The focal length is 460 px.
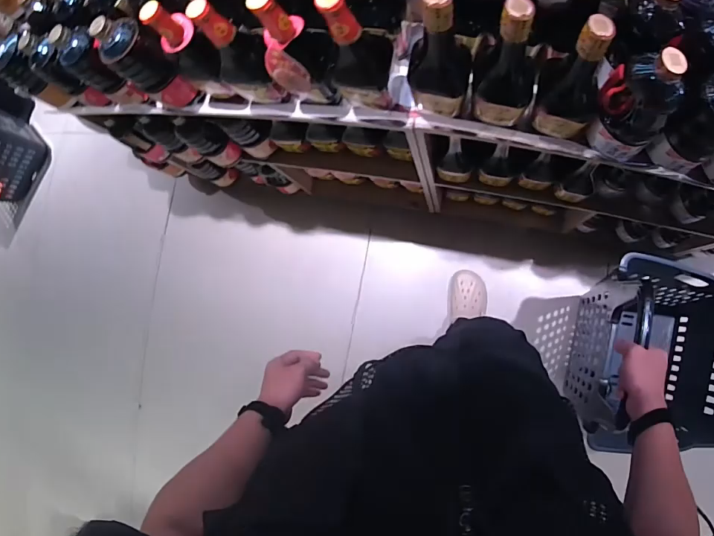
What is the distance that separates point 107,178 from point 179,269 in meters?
0.61

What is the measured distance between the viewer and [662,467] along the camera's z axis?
403 mm

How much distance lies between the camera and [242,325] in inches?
64.22

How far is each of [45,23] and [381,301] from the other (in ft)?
4.14

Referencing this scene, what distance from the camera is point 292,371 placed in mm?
653

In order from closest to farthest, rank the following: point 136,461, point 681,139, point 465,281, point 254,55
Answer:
1. point 681,139
2. point 254,55
3. point 465,281
4. point 136,461

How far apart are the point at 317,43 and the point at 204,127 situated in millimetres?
455

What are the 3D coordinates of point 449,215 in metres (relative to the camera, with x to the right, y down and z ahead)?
(0.282, -0.157, 1.376)

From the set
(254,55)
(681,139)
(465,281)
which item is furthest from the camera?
(465,281)

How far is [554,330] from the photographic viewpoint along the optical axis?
1.37m

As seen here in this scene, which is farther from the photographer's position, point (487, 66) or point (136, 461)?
point (136, 461)

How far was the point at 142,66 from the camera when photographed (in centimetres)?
63.2

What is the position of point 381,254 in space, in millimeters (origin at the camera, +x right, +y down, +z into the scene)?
(81, -45, 1507)

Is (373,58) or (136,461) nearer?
(373,58)

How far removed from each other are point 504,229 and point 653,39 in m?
0.95

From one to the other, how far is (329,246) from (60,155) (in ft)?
5.03

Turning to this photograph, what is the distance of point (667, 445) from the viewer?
42.4cm

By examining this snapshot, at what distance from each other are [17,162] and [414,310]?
1940 millimetres

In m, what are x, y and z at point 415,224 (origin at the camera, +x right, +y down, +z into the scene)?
(0.185, -0.137, 1.458)

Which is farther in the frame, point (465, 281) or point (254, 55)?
point (465, 281)

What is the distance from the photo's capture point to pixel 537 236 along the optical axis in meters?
1.34

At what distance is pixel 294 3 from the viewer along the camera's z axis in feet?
2.04

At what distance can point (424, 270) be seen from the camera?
149.9 cm
